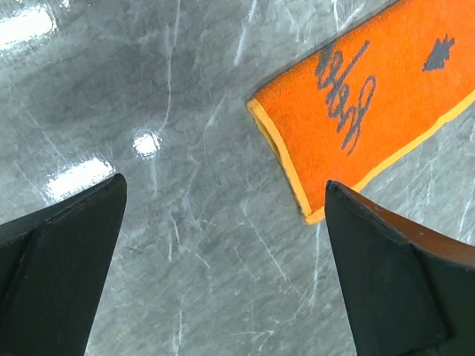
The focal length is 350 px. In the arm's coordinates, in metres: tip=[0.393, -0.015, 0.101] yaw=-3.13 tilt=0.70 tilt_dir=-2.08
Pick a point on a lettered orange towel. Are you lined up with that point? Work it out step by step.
Lettered orange towel: at (374, 94)
Going straight down, the gripper lands at: (177, 135)
Offset right in the picture ≈ 0.156 m
Offset up in the picture ≈ 0.021 m
Picture right, in the arm's axes = (cos(yaw), sin(yaw)) = (cos(-3.13), sin(-3.13)) = (-1.000, -0.012)
Picture up, in the arm's axes = (-sin(yaw), cos(yaw)) = (0.012, -1.000)
Move = offset right · picture right + offset up · picture up = 0.156 · (-1.000, -0.012) + 0.021 · (0.012, -1.000) = (-0.156, -0.023) m
Target = tip + move = (0.393, -0.015) + (-0.156, -0.023) = (0.237, -0.038) m
Length of the move = √((-0.156)² + (-0.023)²) = 0.158 m
Lined up (within 0.02 m)? 0.158 ≥ 0.02, so no
